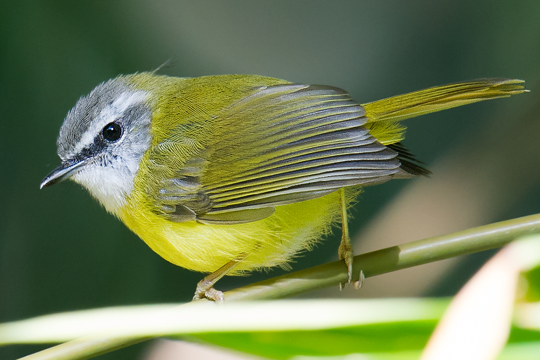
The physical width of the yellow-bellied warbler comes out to 3.7 cm.
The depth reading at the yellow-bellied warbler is 15.1 cm.
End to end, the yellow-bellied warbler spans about 9.5 cm.
